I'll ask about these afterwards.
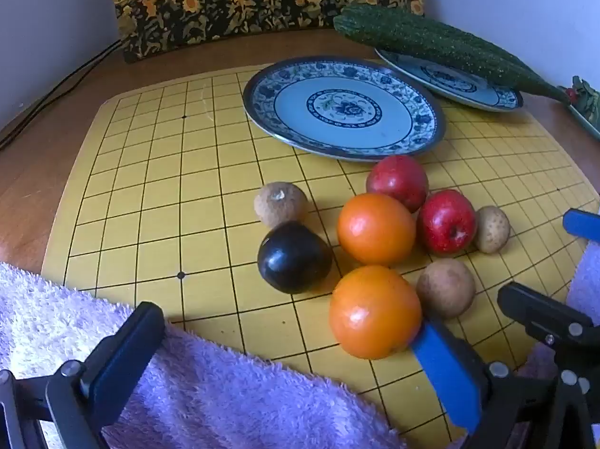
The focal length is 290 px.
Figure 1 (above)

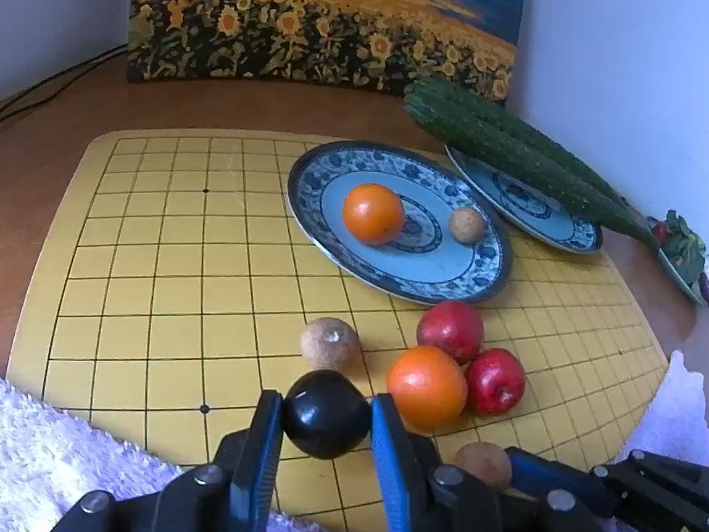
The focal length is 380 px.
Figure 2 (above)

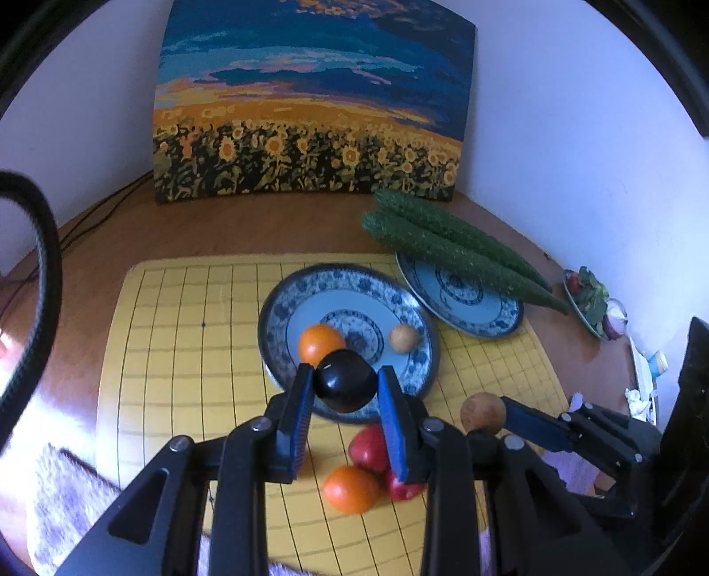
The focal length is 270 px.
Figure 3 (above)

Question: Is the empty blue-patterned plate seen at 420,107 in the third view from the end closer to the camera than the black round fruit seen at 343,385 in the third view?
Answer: Nope

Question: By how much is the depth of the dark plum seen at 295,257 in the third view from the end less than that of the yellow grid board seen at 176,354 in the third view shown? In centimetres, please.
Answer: 7.2cm

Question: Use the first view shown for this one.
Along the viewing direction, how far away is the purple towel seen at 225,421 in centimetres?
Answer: 8.3cm

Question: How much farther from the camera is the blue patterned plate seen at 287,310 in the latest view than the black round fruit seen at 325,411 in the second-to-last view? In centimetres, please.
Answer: 11.1cm

